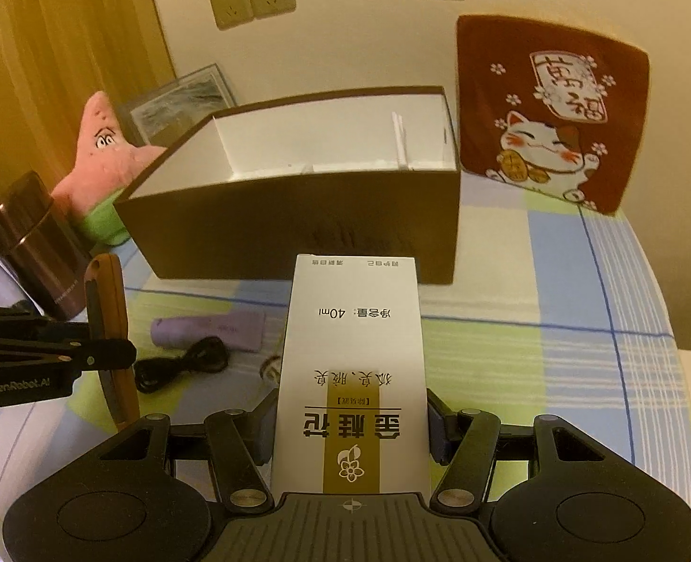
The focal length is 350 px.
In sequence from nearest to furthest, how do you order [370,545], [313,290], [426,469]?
[370,545] → [426,469] → [313,290]

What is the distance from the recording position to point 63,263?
34.2 cm

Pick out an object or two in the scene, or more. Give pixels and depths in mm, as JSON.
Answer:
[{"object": "white-and-gold carton", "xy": [353, 372], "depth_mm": 120}]

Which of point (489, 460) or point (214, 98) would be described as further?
point (214, 98)

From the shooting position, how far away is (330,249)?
0.308 meters

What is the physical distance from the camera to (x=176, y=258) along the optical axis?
1.165ft

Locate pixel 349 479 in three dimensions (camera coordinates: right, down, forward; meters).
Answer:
(0.001, 0.061, 0.098)

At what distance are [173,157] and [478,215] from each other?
0.382m

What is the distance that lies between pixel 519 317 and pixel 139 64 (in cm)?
75.9

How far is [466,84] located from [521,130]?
85mm

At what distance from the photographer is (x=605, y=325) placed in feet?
0.829

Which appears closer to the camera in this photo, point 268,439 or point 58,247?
point 268,439

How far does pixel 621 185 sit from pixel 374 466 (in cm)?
42.0

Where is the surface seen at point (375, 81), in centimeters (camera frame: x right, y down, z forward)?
(5.3, -36.9, 57.8)

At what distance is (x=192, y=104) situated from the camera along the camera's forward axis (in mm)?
580

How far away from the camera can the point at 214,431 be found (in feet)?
0.262

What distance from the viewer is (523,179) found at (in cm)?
39.8

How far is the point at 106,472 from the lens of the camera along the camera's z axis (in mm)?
52
